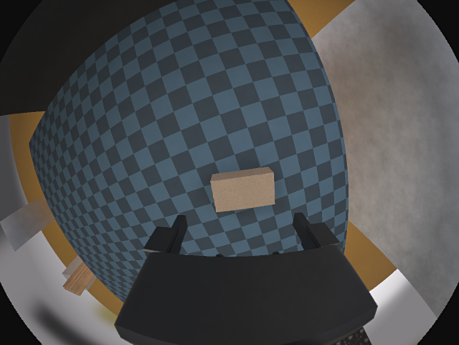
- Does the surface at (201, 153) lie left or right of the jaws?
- left
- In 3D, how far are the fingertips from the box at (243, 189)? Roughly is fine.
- 7 centimeters
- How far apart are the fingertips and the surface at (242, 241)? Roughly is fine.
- 16 centimeters
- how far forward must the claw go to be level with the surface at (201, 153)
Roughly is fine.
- 11 centimeters
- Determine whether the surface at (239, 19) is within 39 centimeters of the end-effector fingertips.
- yes
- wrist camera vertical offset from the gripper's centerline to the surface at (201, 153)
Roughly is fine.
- 5 centimeters up
